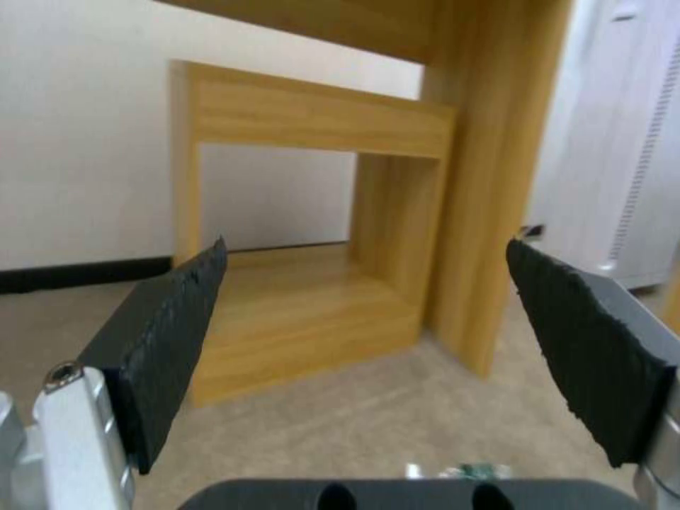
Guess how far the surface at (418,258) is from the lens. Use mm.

891 millimeters

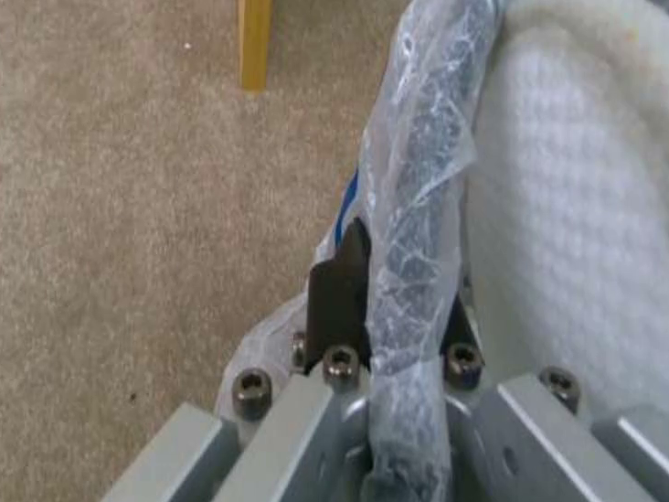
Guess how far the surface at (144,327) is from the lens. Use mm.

350 millimeters

